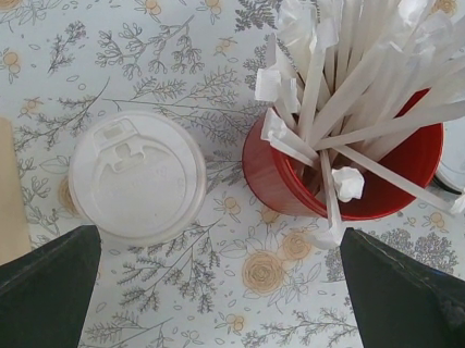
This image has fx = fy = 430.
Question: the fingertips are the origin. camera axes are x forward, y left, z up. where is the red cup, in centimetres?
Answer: (12.6, -12.4, 3.3)

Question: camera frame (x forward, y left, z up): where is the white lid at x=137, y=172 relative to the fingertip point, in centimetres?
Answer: (12.0, 5.3, 2.7)

